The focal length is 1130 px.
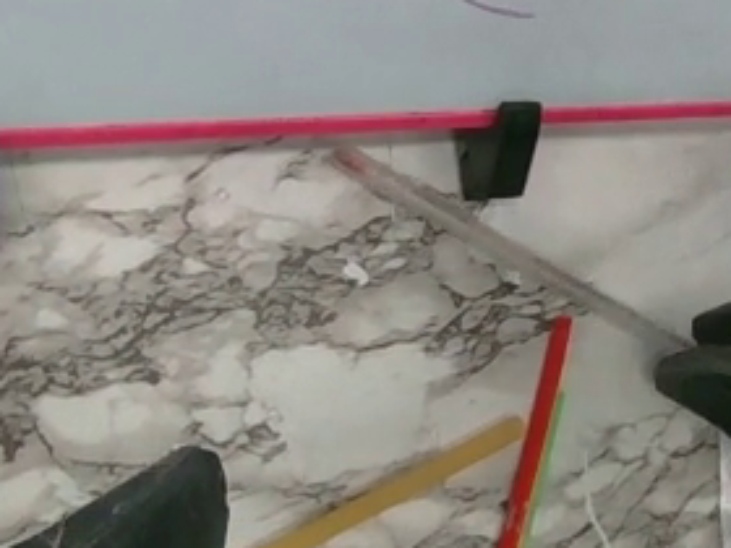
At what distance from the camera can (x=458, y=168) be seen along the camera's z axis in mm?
369

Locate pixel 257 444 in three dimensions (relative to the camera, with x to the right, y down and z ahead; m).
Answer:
(-0.030, 0.051, 0.340)

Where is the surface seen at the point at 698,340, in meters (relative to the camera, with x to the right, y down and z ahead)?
(0.116, 0.023, 0.379)

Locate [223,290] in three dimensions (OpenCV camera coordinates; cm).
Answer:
(-4.0, 0.5, 34.0)

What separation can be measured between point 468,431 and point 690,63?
13.7 centimetres

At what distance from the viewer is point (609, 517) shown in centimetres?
37.9

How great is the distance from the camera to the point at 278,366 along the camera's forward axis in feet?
1.129

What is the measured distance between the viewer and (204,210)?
1.115ft

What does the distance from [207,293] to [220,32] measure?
8.0 centimetres

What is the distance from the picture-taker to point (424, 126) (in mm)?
335

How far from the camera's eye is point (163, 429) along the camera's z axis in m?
0.331

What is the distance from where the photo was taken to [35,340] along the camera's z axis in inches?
12.65

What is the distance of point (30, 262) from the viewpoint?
0.323 meters

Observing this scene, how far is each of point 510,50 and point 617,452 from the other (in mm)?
145

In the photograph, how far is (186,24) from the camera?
291 mm

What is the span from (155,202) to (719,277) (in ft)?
0.664

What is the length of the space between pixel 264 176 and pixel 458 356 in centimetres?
8.3
